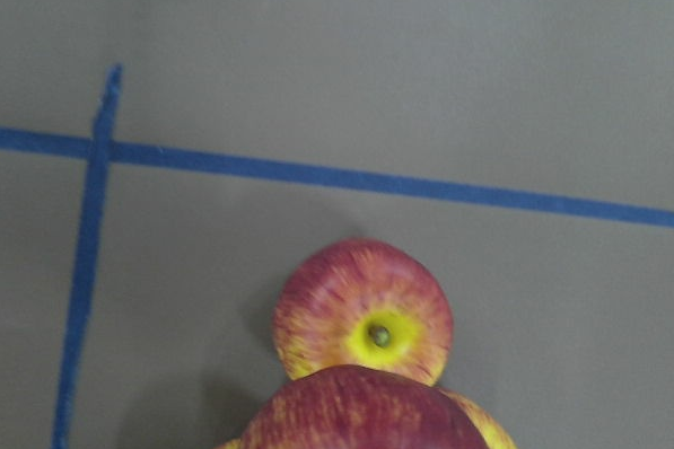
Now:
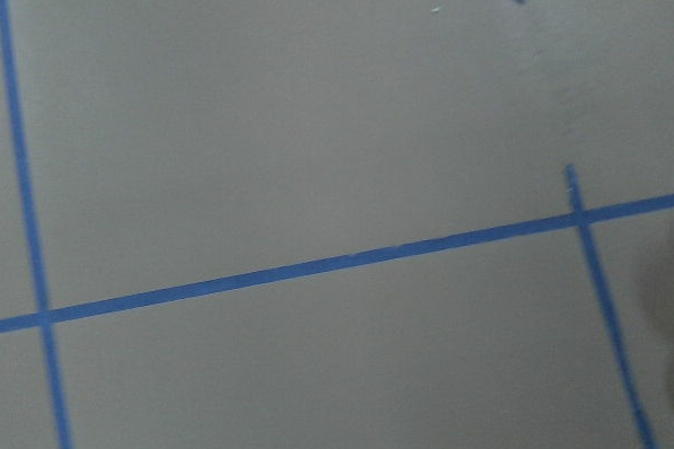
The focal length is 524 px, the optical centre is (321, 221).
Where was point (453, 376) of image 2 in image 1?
out of view
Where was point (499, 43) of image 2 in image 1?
out of view
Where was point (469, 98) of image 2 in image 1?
out of view
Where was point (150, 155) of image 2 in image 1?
out of view
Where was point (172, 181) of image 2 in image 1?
out of view
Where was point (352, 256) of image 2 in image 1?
out of view
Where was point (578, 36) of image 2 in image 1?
out of view
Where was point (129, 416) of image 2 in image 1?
out of view
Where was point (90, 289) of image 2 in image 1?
out of view
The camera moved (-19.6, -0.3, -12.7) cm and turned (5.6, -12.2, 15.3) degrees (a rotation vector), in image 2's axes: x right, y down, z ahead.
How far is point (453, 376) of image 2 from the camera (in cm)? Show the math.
Same point in image 1: out of view, so can't triangulate
Depth by eye: about 36.7 cm
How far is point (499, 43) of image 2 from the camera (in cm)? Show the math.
Same point in image 1: out of view, so can't triangulate
Depth by eye: about 39.8 cm
